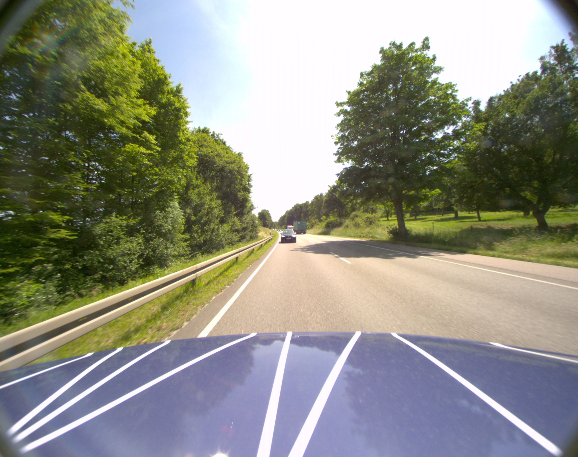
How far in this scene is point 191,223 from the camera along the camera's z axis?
12.1 metres

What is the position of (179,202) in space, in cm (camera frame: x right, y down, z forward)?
(-678, -173, 1242)

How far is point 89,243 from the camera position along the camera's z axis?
588 centimetres

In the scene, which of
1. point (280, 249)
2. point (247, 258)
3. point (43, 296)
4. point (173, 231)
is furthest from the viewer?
point (280, 249)

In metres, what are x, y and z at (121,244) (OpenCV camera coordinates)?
(-5.66, 0.46, 6.83)

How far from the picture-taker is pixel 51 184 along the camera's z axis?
5.51 meters

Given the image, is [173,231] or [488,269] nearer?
[488,269]

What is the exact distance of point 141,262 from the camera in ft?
27.7

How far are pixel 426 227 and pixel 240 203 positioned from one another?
27.5 m

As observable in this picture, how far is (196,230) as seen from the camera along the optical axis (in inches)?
474

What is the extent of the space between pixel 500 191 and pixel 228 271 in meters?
25.6

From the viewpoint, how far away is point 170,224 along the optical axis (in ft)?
31.7

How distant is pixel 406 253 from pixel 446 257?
2.09 metres

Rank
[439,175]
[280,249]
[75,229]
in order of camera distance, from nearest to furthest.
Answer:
[75,229] → [280,249] → [439,175]

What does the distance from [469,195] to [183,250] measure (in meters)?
29.9

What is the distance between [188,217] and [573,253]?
66.1 feet

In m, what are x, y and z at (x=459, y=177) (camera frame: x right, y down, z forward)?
(15.49, -4.84, 18.60)

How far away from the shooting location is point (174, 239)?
9.89 metres

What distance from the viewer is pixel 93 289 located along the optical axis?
580 centimetres

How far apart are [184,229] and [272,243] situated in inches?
455

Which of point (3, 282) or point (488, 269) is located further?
point (488, 269)

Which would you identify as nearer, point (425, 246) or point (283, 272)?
point (283, 272)

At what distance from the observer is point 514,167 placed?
1836cm
